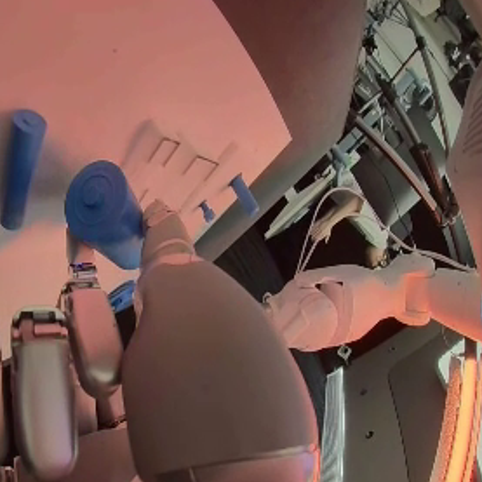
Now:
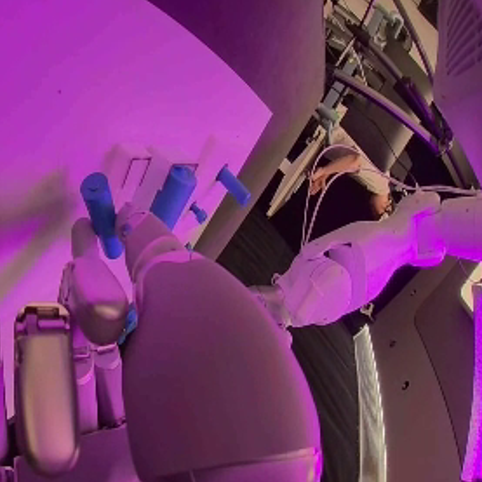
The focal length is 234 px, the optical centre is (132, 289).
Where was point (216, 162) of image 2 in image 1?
[233, 168]
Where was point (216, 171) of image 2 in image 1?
[231, 177]
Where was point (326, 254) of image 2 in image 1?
[317, 287]
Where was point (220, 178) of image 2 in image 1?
[232, 184]
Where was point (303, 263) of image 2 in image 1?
[295, 289]
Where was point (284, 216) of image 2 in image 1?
[281, 242]
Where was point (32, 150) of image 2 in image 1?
[75, 97]
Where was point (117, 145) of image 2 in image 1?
[150, 121]
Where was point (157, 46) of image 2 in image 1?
[208, 40]
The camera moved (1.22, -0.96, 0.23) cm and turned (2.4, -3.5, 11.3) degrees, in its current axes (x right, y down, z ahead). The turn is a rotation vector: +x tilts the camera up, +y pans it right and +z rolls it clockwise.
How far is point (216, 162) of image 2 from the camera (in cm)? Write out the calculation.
Match in image 1: (233, 168)
Lens distortion: too large to triangulate
Depth by eye: about 23.9 cm
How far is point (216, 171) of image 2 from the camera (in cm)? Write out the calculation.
Match in image 1: (231, 177)
Lens distortion: too large to triangulate
Depth by eye: about 25.0 cm
